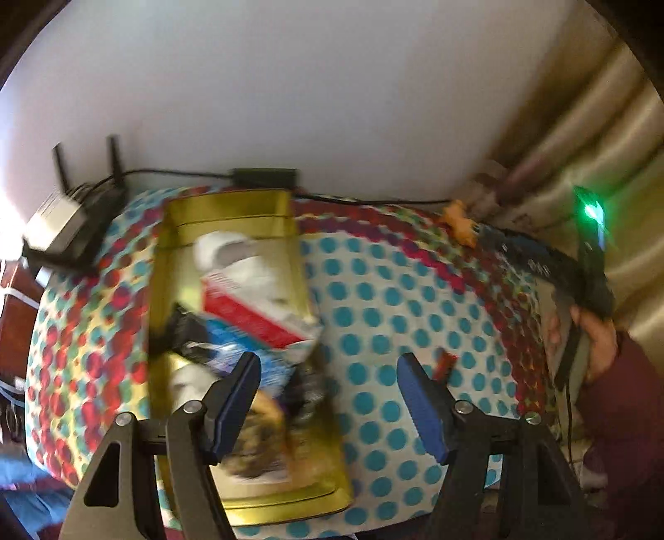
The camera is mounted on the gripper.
Euclidean the dotted tablecloth at pixel [374, 308]–pixel [510, 413] ... 257 millimetres.
viewer distance to the gold tray at pixel [233, 208] ... 291 millimetres.
blue snack packet (x, y) ... [233, 345]
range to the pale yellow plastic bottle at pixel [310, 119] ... Pale yellow plastic bottle not visible.
pixel [227, 304] distance from viewpoint ... 193 millimetres.
line length pixel [266, 497] to pixel [368, 401] ... 145 millimetres.
